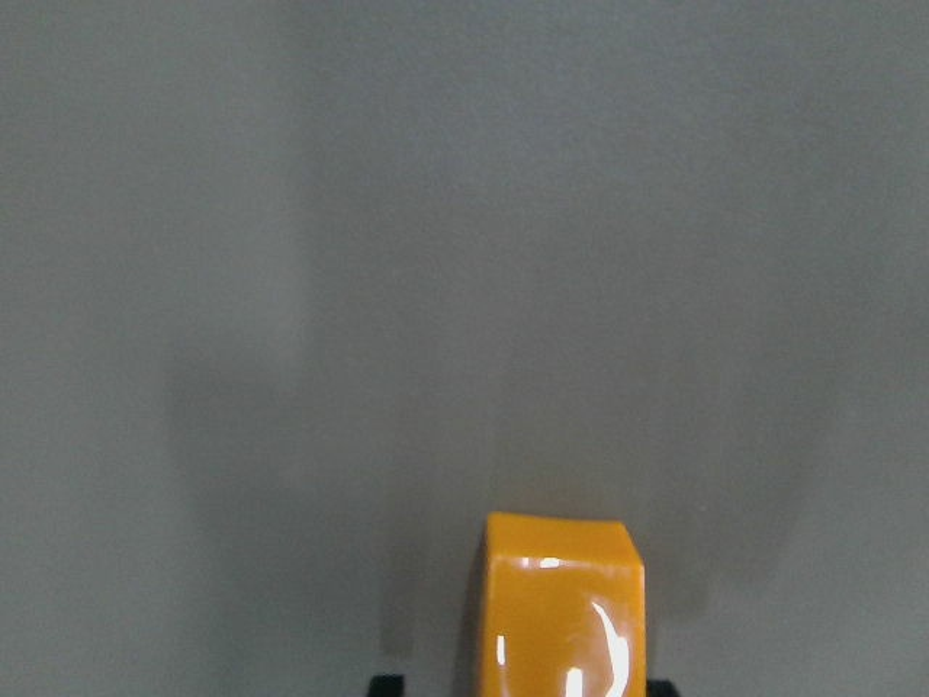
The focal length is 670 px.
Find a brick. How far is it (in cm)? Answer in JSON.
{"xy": [565, 612], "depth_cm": 13.1}
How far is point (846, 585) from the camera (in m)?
0.156
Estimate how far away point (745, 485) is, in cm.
15.2
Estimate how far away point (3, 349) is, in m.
0.147
